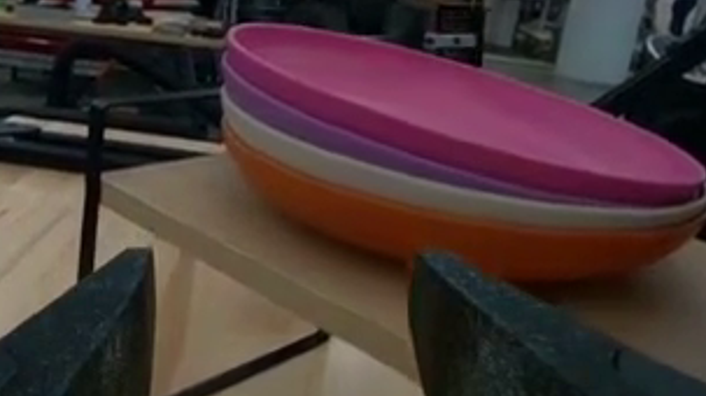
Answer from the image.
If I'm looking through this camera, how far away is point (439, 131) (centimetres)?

23.8 centimetres

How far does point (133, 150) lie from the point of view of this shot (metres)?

0.839 metres

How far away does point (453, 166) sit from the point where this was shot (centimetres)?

24.1 centimetres

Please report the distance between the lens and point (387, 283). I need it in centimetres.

26.6 centimetres

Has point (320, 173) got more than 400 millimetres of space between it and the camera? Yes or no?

no

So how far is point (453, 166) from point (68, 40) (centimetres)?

361.0 centimetres

